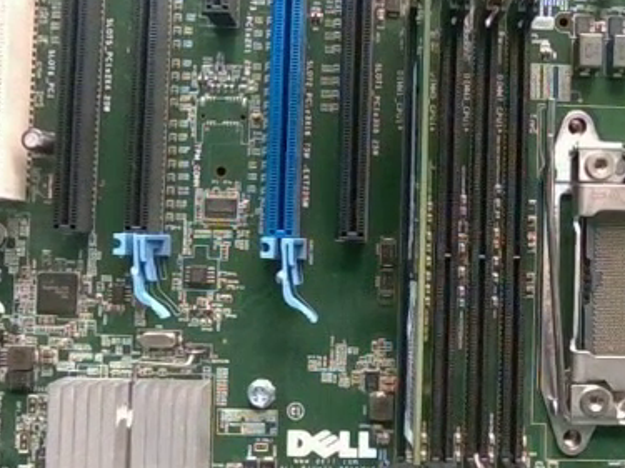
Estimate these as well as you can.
camera-to-board at (242, 383) distance (cm): 19.9
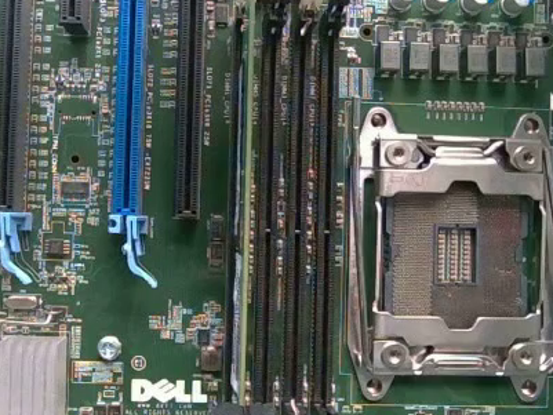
camera-to-point at (433, 305) distance (cm): 19.7
